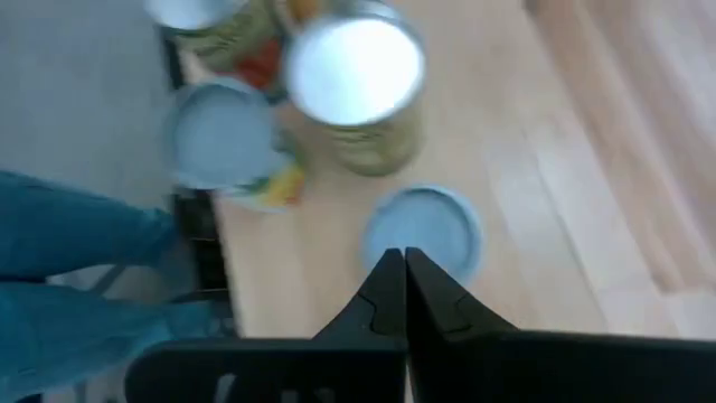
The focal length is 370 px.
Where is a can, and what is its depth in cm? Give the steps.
Location: (354, 73)
Opposite edges: (321, 122), (419, 43)
Span in the image = sqrt((419 - 321)^2 + (122 - 43)^2) = 126 px
True span: about 6.1 cm
Depth = focal length * true span / span in the image = 370 * 6.1 / 126 = 17.9 cm
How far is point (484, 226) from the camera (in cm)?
29.3
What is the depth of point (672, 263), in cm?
26.6
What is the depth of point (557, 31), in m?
0.313
